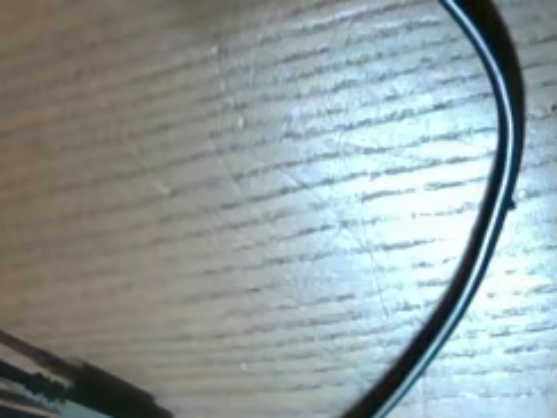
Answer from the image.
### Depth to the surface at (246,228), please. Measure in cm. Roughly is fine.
15 cm

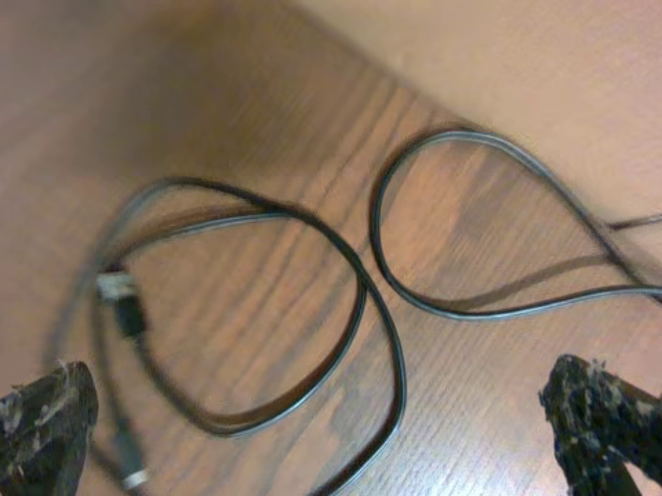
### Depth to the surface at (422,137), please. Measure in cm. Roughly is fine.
25 cm

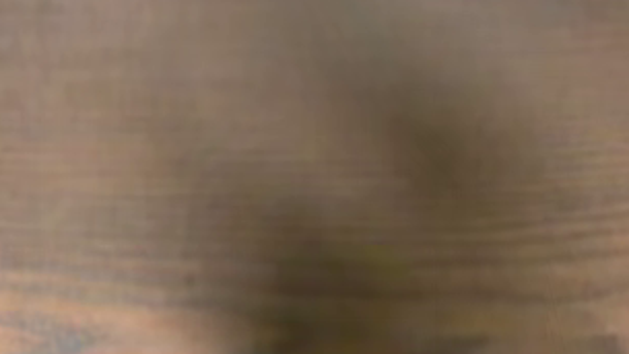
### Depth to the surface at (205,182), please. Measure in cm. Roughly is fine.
29 cm

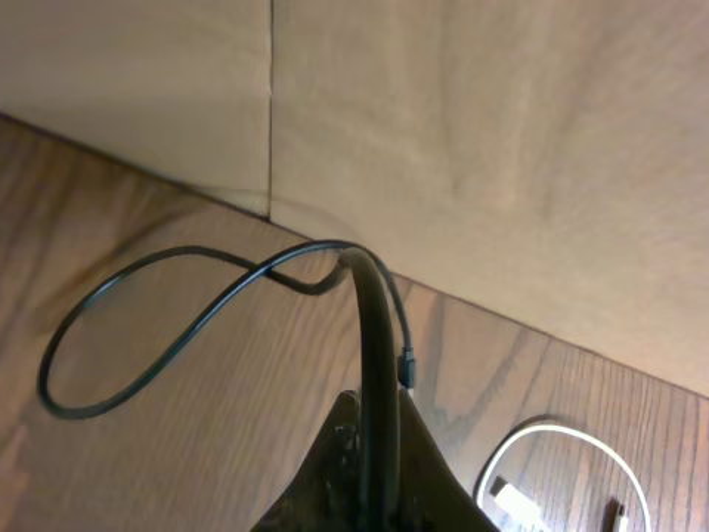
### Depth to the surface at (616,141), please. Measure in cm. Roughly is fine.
13 cm

